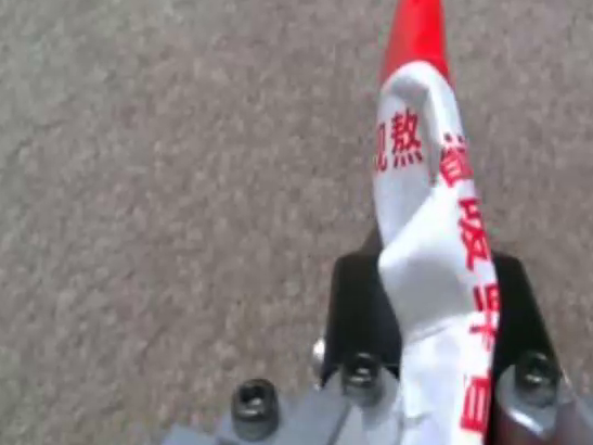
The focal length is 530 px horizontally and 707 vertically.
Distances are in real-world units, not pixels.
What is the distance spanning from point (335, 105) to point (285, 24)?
42 mm

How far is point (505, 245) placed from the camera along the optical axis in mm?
165

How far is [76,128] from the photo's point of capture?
0.220 m

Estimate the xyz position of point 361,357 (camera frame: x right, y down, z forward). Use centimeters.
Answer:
(1.3, 1.9, 10.0)

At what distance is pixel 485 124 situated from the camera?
0.617ft

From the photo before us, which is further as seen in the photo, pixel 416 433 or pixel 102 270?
pixel 102 270

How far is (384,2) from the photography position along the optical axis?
8.87 inches

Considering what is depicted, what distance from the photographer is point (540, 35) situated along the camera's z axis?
20.3 centimetres

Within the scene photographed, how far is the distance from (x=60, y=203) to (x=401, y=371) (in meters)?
0.149

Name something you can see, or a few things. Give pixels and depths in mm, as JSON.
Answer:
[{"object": "red-and-white snack wrapper", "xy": [430, 226], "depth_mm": 104}]

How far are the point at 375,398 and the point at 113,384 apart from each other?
0.336ft

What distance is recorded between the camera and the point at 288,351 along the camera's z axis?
0.164m

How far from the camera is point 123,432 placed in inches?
6.38

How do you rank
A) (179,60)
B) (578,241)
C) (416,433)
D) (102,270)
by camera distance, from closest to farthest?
(416,433), (578,241), (102,270), (179,60)

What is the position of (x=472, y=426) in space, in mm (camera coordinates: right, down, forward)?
(32, 28, 92)

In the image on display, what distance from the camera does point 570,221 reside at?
165 millimetres

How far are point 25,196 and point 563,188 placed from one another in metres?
0.193

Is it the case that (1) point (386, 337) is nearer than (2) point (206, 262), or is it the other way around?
(1) point (386, 337)
